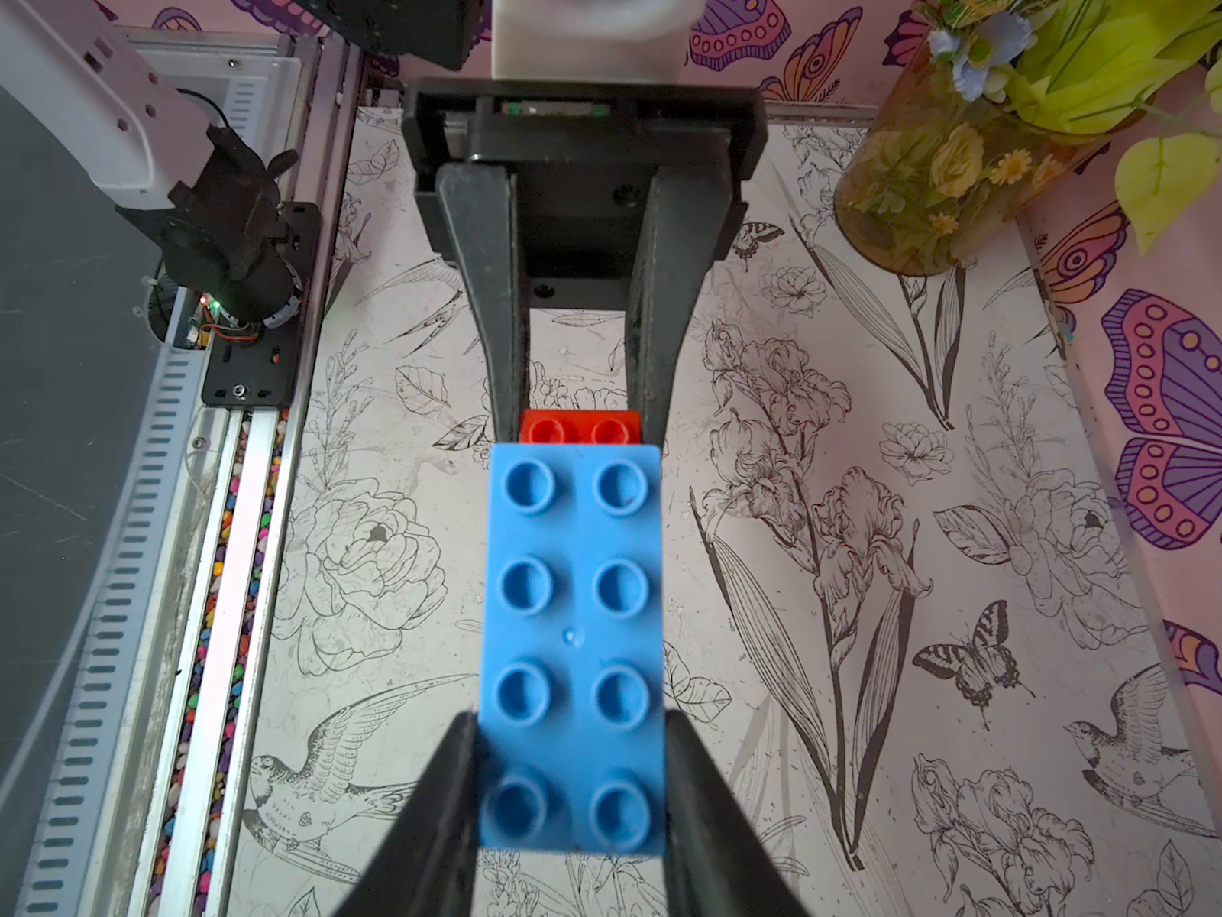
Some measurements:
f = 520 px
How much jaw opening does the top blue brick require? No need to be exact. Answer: Approximately 0.03 m.
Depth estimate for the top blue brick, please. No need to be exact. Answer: That's 0.09 m.
